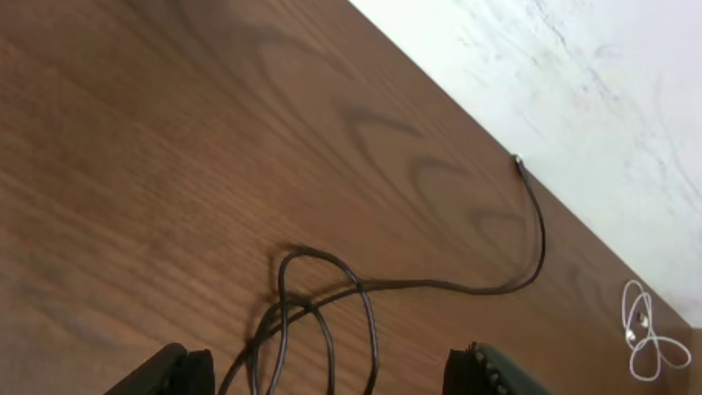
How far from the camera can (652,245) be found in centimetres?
72.5

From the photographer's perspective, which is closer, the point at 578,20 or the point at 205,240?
the point at 205,240

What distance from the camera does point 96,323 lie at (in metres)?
0.30

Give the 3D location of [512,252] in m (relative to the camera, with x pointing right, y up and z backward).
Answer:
(0.191, -0.066, -0.600)

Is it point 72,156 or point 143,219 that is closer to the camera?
point 72,156

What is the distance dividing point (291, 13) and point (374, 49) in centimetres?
9.6

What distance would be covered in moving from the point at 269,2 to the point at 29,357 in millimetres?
307

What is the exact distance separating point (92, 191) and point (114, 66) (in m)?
0.08

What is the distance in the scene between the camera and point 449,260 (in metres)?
0.53

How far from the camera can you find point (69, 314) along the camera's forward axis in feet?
0.96

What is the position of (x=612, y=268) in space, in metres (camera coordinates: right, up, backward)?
(0.396, -0.107, -0.771)

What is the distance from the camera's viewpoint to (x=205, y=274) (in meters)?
0.35

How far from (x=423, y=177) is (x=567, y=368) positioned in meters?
0.35

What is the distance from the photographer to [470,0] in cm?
42.8

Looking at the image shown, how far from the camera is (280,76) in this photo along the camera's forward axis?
0.41m

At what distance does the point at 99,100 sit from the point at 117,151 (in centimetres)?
3.4

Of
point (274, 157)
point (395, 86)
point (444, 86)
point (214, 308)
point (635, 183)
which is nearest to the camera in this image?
point (214, 308)

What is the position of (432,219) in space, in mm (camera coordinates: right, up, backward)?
(82, -22, -513)

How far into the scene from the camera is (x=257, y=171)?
385mm

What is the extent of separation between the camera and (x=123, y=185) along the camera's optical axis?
31.9 centimetres

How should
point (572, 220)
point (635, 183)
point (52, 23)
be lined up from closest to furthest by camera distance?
1. point (52, 23)
2. point (635, 183)
3. point (572, 220)

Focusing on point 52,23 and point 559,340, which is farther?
point 559,340

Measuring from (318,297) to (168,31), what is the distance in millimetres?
234
